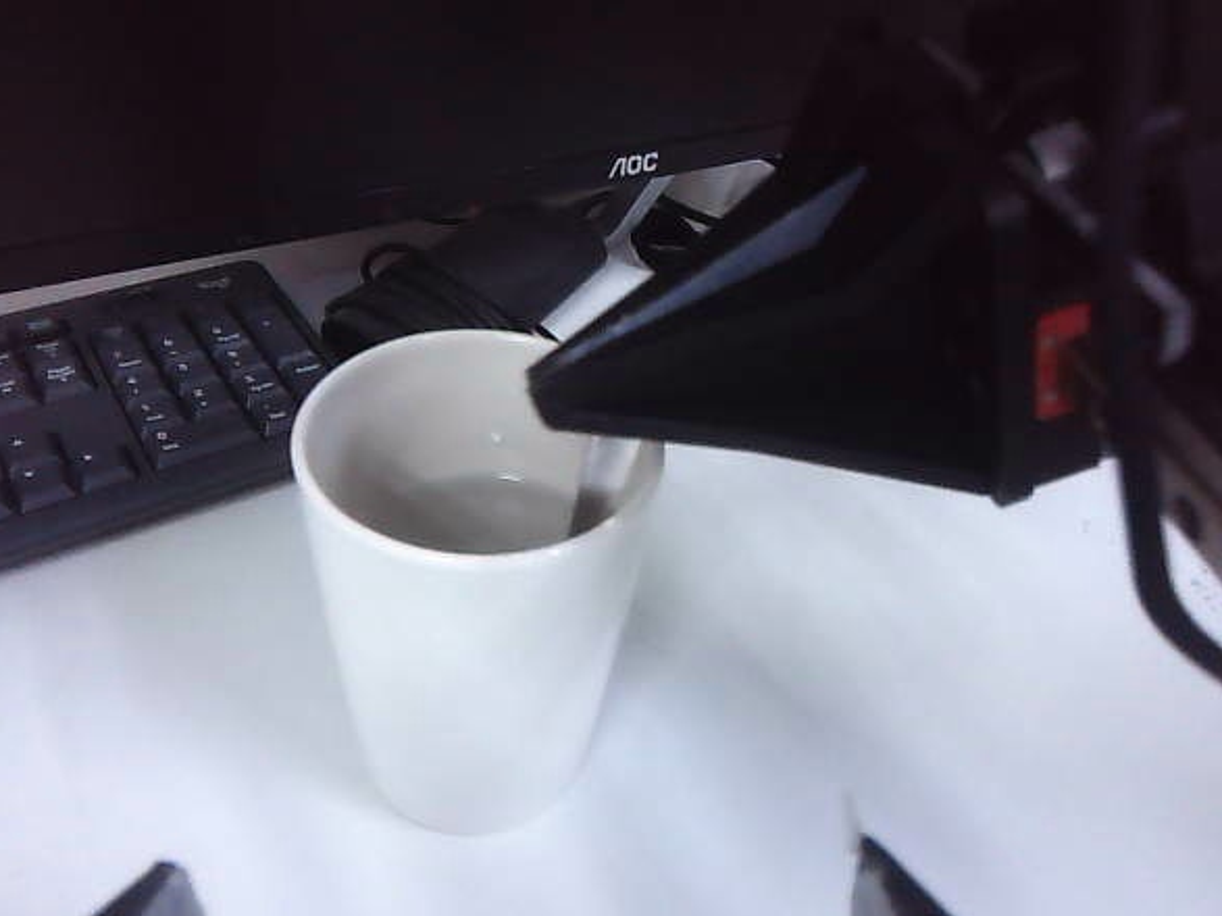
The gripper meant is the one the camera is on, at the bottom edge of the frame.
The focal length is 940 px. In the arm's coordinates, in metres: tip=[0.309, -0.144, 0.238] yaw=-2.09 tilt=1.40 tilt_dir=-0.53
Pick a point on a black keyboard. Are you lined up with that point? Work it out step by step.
Black keyboard: pixel (90, 415)
Spot straight below the gripper: below the picture
Gap right in the picture: about -0.169 m
Gap up in the picture: about 0.227 m
Picture right, in the arm's axes = (cos(yaw), sin(yaw)) = (cos(-2.09), sin(-2.09)) = (-0.496, -0.868)
Picture up, in the arm's axes = (-sin(yaw), cos(yaw)) = (0.868, -0.496)
Move = gap right * picture right + gap up * picture up = -0.169 * (-0.496, -0.868) + 0.227 * (0.868, -0.496) = (0.281, 0.034) m
Target = tip + move = (0.309, -0.144) + (0.281, 0.034) = (0.590, -0.110) m
Length of the move = sqrt(0.281^2 + 0.034^2) = 0.283 m
Lined up (within 0.02 m)? 0.283 >= 0.02, so no
